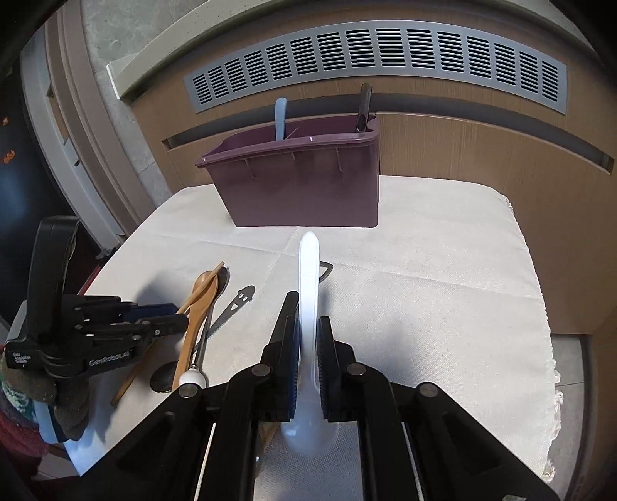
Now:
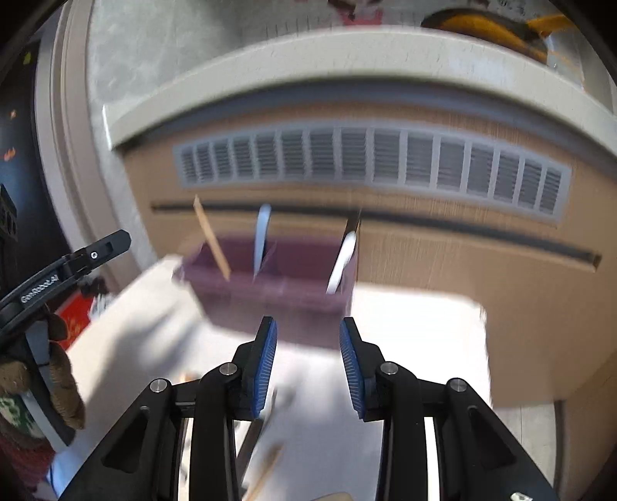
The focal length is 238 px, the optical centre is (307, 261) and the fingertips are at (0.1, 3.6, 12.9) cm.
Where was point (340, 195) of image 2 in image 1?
[353, 84]
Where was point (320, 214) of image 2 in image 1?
[335, 111]
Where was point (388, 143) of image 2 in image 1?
[390, 36]
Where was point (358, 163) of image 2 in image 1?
[366, 56]
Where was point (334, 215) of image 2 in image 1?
[349, 108]
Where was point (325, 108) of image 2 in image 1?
[329, 15]
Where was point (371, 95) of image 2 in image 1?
[368, 2]
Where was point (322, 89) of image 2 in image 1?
[323, 1]
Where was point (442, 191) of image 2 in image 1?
[448, 72]
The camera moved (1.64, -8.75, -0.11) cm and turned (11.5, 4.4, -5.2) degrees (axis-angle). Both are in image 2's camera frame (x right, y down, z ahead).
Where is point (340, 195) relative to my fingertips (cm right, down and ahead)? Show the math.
Same point in image 1: (353, 84)
Lens distortion: too large to triangulate
Depth: about 28.9 cm
Right of the camera: about 4.1 cm
Down from the camera: about -8.3 cm
From the fingertips = (right, down, depth) - fingertips = (4.1, -8.3, 28.9) - (0.1, 3.6, 12.9) = (4.0, -11.9, 16.0) cm
Would closing now pinch that exact spot? no
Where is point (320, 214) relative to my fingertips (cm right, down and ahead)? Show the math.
Same point in image 1: (335, 111)
Lens distortion: too large to triangulate
Depth: about 31.8 cm
Right of the camera = (x - centre x) * depth / focal length = (320 - 307) * 31.8 / 238 = 1.7 cm
Down from the camera = (y - centre y) * depth / focal length = (214 - 261) * 31.8 / 238 = -6.3 cm
From the fingertips = (right, down, depth) - fingertips = (1.7, -6.3, 31.8) - (0.1, 3.6, 12.9) = (1.6, -9.9, 18.9) cm
Would closing now pinch that exact spot? no
